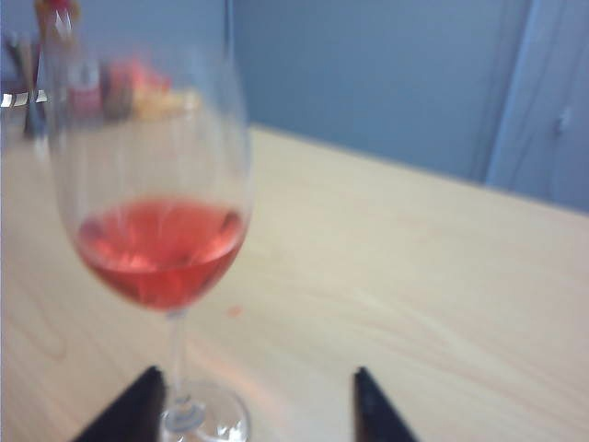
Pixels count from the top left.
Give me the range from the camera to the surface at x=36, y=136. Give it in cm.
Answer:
81.1 centimeters
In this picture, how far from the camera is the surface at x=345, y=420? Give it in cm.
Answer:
26.2 centimeters
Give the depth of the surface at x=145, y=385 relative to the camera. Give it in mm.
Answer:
89 millimeters
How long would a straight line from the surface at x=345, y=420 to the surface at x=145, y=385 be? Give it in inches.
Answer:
8.0 inches
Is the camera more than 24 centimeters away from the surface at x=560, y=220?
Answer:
Yes
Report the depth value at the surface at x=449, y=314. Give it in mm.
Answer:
363 millimeters
